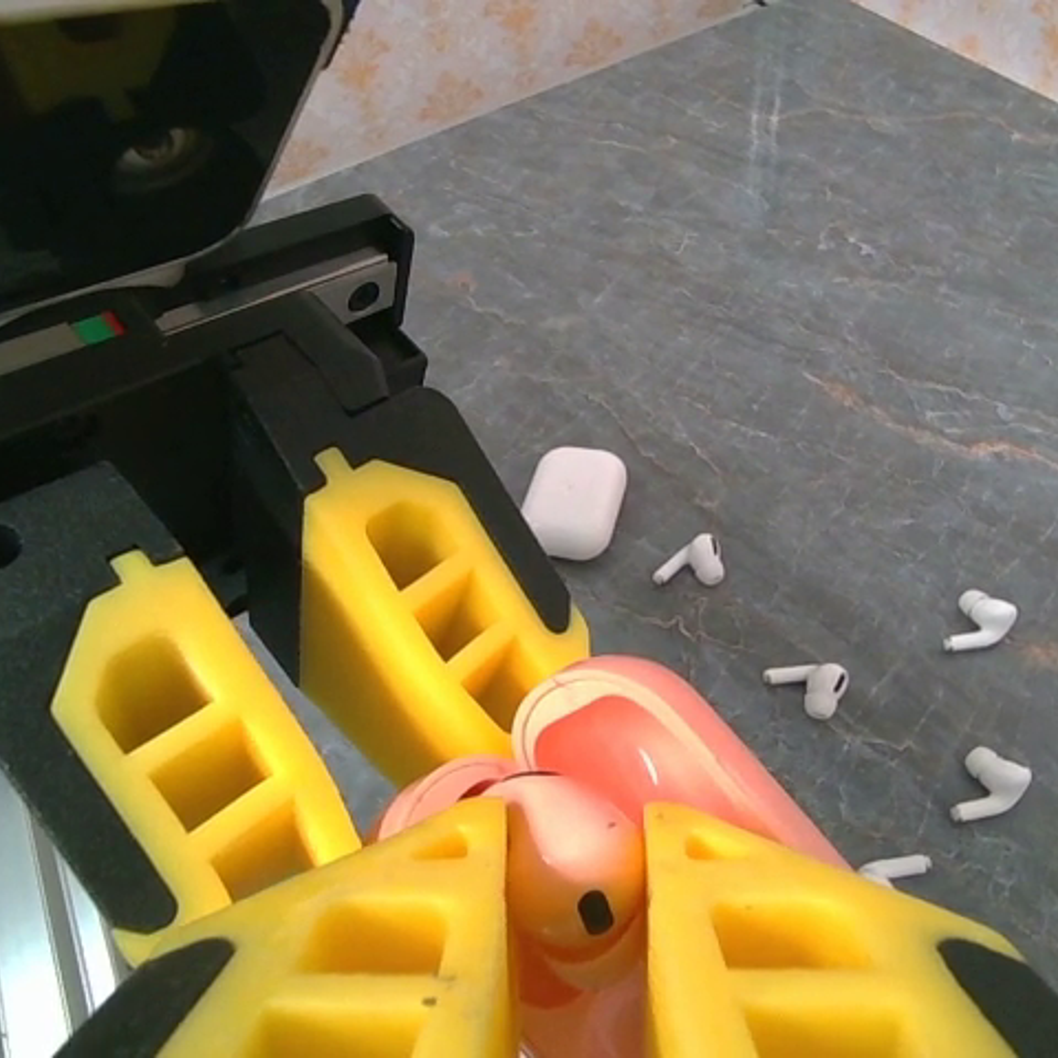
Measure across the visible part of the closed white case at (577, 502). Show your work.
Real span ≈ 4.4 cm
Edge pixels: (529, 487), (617, 516)
Span in the image = √((617 - 529)² + (516 - 487)²) = 93 px
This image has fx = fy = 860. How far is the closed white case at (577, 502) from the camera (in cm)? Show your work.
Distance = focal length × real span / span in the image = 860 × 4.4 / 93 = 40.7 cm
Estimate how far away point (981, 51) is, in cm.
65.8
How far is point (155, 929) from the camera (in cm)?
8.6
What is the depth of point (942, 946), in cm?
6.3
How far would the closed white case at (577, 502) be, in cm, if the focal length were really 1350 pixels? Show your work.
Distance = focal length × real span / span in the image = 1350 × 4.4 / 93 = 63.9 cm
